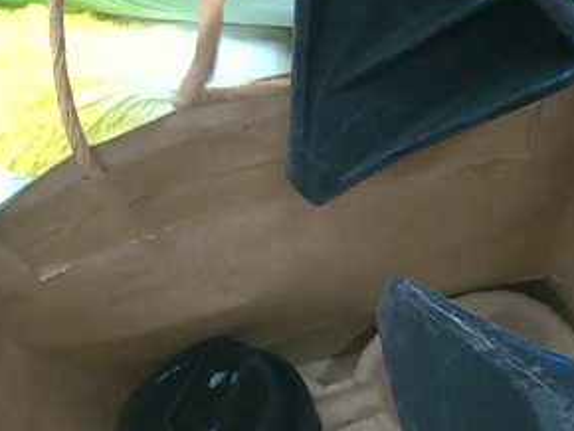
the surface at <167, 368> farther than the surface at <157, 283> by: 6.8 centimeters
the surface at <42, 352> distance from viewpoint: 28.8 centimeters
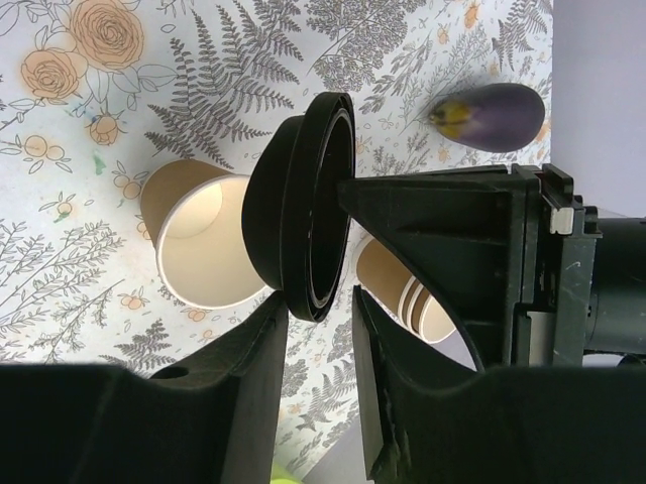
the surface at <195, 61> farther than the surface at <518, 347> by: 10.7 centimeters
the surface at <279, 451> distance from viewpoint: 52.9 centimeters
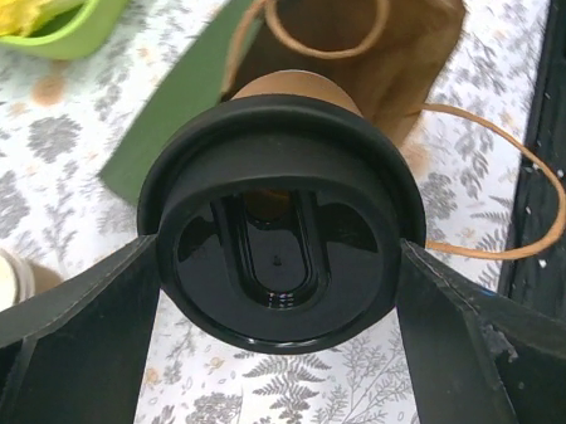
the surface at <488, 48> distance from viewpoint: 52.2 centimeters
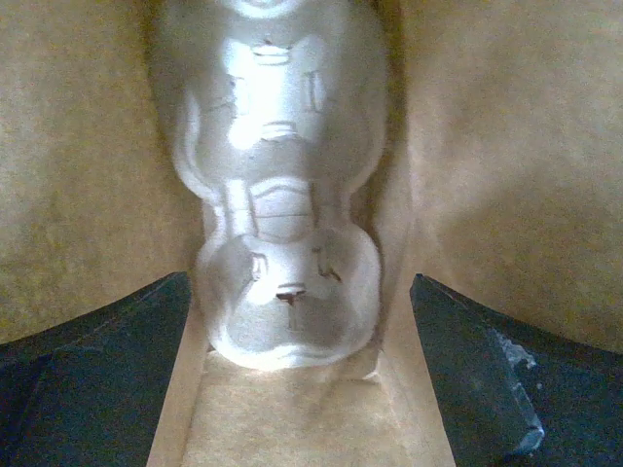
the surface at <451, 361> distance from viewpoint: 11.1 centimeters
